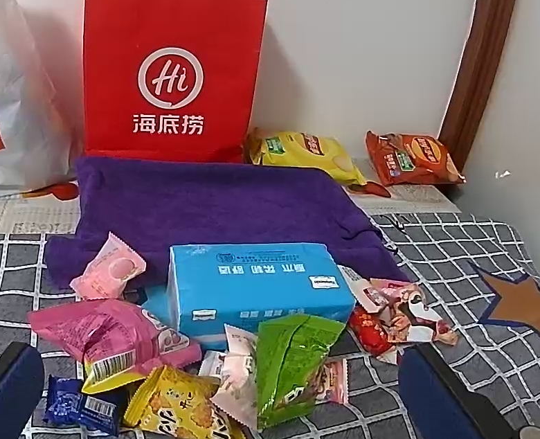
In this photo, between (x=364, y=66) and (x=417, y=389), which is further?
(x=364, y=66)

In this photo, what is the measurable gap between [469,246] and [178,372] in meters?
0.485

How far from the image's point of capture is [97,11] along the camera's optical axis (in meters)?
0.439

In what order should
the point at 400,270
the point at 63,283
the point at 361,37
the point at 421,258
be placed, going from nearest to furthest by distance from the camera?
the point at 63,283
the point at 400,270
the point at 421,258
the point at 361,37

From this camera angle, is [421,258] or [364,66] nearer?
[421,258]

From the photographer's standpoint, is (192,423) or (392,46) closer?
(192,423)

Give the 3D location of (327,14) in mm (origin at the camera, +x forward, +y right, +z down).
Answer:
(631, 99, -331)

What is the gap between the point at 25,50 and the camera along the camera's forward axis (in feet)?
1.408

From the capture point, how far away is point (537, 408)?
33.9 centimetres

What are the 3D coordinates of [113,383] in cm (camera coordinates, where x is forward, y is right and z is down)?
(26.4, -10.6, 11.4)

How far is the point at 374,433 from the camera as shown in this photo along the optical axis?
0.304 meters

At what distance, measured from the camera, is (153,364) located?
29.9 cm

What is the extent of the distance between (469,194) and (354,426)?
660mm

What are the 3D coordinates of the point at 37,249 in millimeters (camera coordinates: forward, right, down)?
(408, -248, 32)

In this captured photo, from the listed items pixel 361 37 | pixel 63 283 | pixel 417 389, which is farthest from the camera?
pixel 361 37

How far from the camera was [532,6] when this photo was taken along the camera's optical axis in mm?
603

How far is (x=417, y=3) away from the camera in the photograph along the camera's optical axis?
0.659 metres

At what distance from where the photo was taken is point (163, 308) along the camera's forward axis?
0.388 meters

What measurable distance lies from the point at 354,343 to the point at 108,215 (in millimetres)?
300

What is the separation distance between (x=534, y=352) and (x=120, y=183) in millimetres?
554

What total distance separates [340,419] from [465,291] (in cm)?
26.9

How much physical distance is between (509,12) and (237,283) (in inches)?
28.58

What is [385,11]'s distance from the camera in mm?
655
